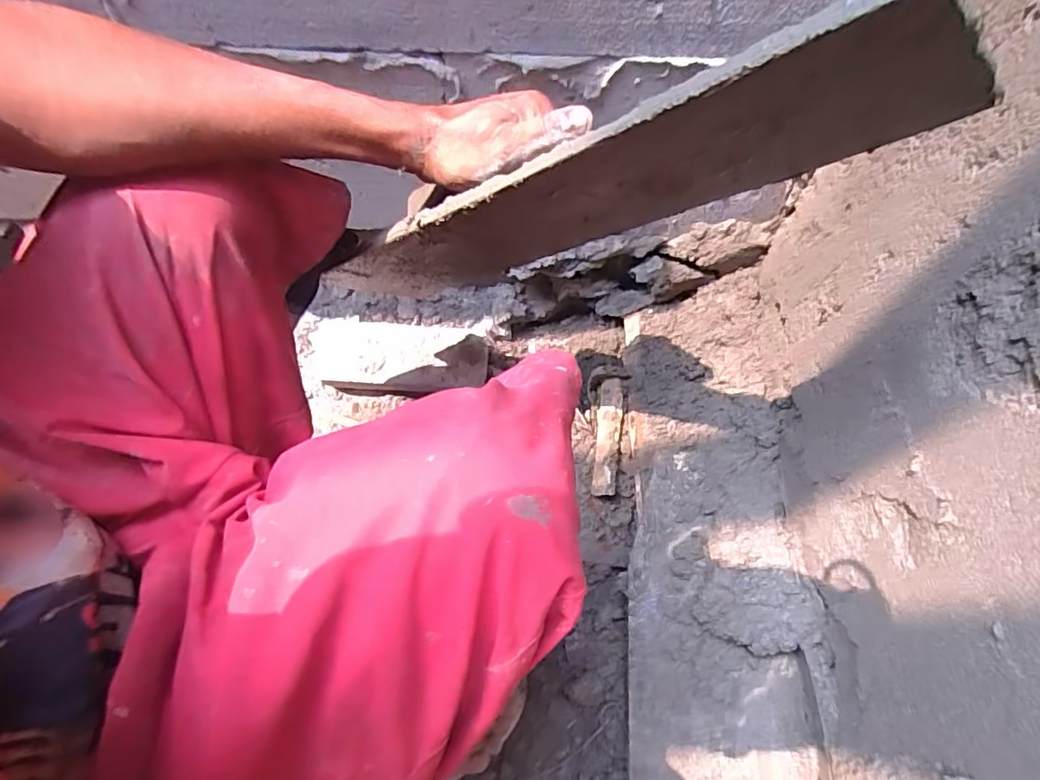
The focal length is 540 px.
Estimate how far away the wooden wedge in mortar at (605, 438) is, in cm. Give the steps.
Endpoints: (609, 378), (606, 498)
True size ≈ 14.6 cm
Size in the image = sqrt((609 - 606)^2 + (498 - 378)^2) = 120 px
Distance = focal length * true size / size in the image = 540 * 14.6 / 120 = 65.7 cm
